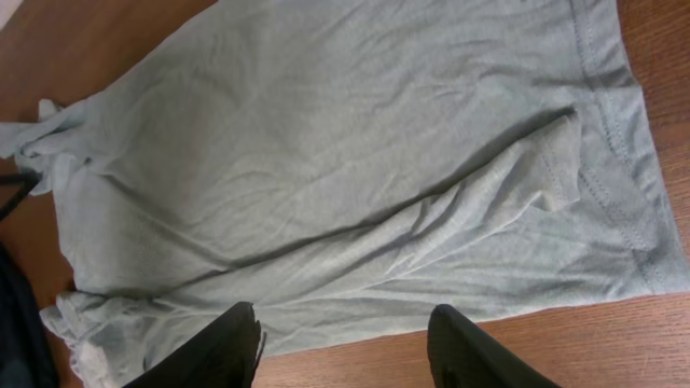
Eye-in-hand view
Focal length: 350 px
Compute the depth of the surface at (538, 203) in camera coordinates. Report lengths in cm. 23.3 cm
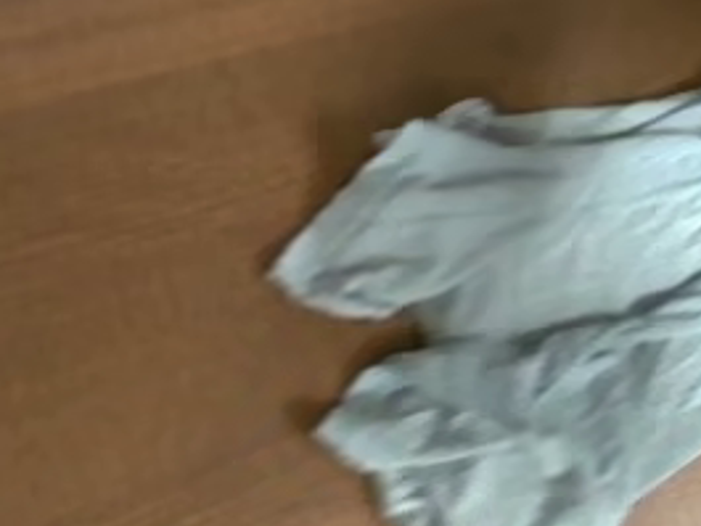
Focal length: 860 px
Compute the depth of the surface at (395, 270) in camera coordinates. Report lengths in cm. 53.0 cm
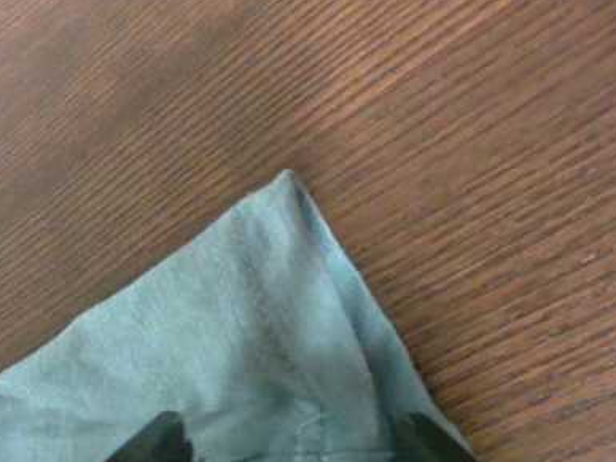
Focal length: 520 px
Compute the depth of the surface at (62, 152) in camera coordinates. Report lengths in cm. 15.6 cm
